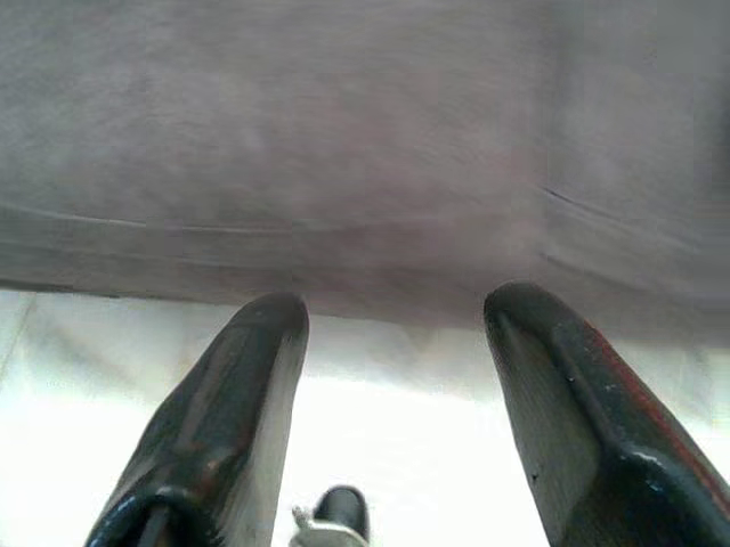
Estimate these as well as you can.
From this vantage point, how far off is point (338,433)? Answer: 61.9 centimetres.
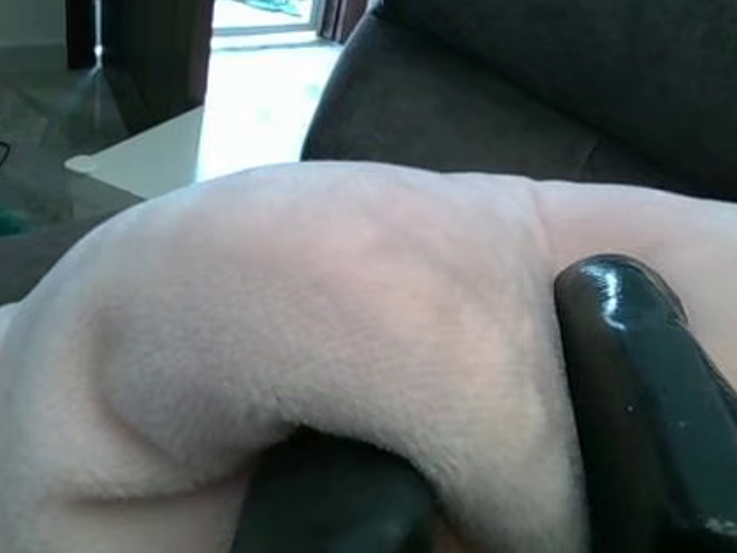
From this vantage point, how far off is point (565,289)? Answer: 8.3 centimetres.
